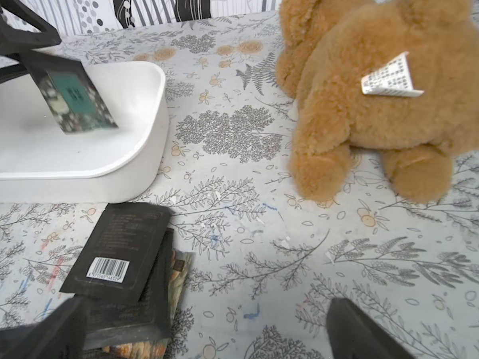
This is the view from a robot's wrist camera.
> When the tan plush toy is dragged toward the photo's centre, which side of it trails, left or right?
right
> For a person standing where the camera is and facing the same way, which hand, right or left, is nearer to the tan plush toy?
right
